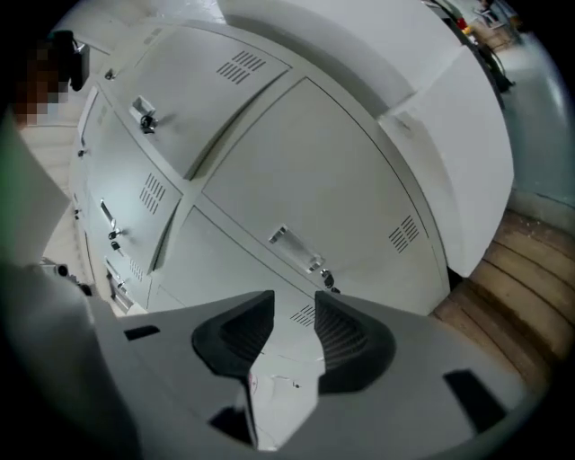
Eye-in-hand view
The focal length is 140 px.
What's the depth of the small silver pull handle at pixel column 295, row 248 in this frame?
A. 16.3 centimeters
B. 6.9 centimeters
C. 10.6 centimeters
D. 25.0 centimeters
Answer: D
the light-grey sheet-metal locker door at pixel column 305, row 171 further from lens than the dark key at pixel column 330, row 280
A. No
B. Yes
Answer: A
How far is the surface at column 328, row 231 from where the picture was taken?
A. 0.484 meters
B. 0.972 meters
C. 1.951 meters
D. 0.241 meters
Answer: D
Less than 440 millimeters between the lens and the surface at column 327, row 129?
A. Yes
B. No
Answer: A
